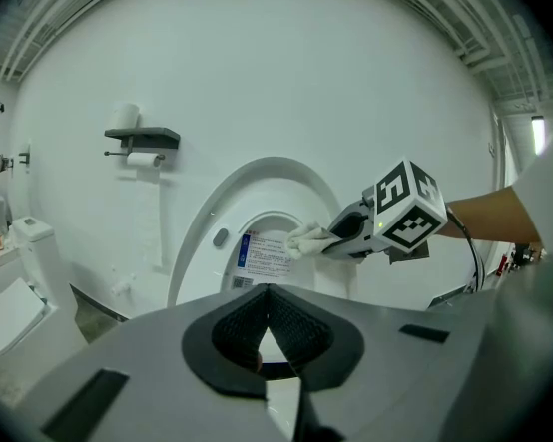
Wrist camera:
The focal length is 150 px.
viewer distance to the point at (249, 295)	0.093 metres.
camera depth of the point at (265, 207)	0.311 metres.
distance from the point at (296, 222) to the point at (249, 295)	0.243 metres.
